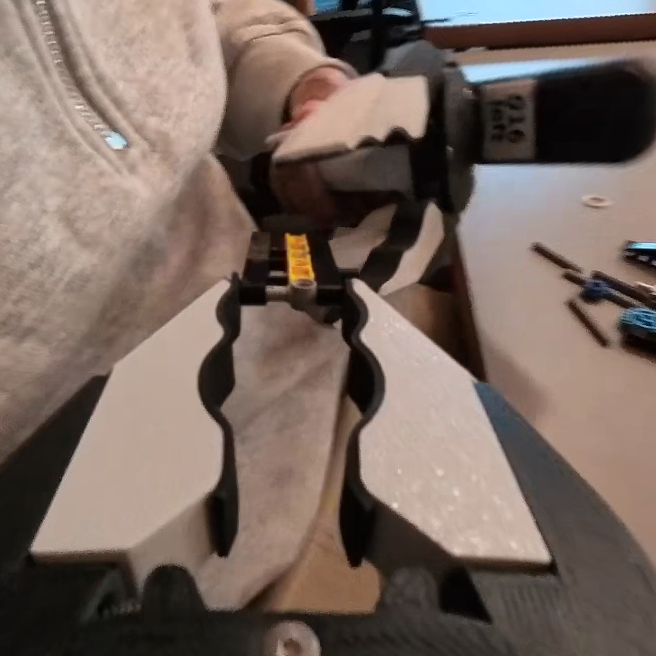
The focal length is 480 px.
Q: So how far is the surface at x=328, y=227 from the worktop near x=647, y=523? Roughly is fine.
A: Approximately 0.20 m.
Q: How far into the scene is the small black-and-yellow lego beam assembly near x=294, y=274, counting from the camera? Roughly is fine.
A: Approximately 0.15 m.
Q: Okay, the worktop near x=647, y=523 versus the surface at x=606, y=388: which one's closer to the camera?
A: The worktop near x=647, y=523.
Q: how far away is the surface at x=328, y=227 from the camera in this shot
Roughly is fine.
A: Approximately 0.27 m.
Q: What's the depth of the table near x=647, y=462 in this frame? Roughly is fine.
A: Approximately 0.22 m.
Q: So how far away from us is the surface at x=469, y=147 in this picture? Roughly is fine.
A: Approximately 0.26 m.
